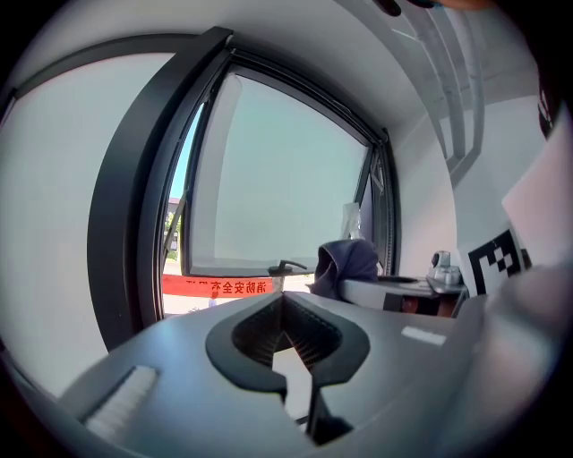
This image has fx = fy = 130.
Input: Which object has the greater depth, the cloth located at <346, 262> or the surface at <318, 192>?
Output: surface at <318, 192>
Input: How far does the camera sit from the surface at <186, 148> in mm? Number only.
Output: 318
Input: Please tell me the depth of the red banner located at <219, 287> as seen from the camera. Use mm. Number only.
Output: 3639
Input: What's the range from the camera to the surface at <282, 104> in mm? Number only.
Output: 431
Input: Depth of the surface at <234, 116> from the viewer in mm? Number only.
Output: 377
Input: Could you estimate how far the surface at <262, 223> is from the camera in mm? Number only.
Output: 538
Input: How far away from the viewer does the surface at <327, 127> sit in mm? Number only.
Output: 542
